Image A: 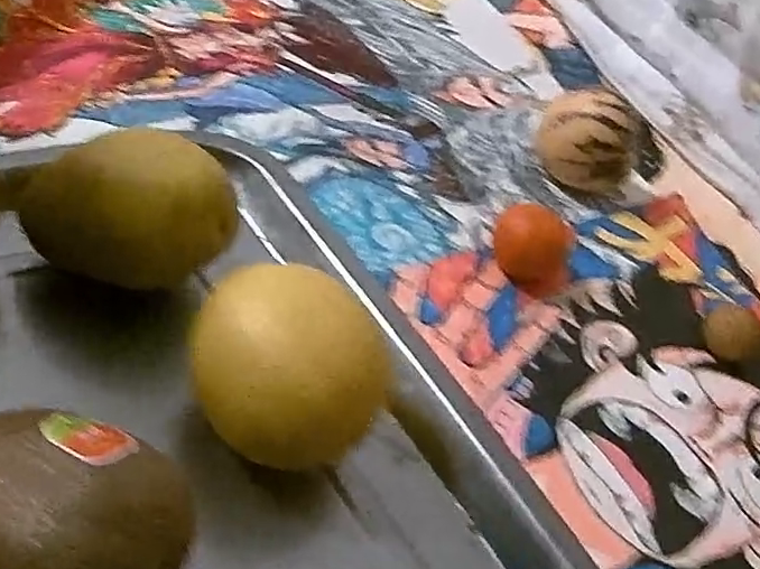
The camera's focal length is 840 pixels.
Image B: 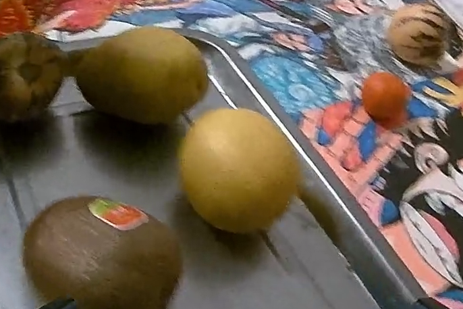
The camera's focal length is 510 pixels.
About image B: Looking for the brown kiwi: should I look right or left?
left

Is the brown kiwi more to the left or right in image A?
left

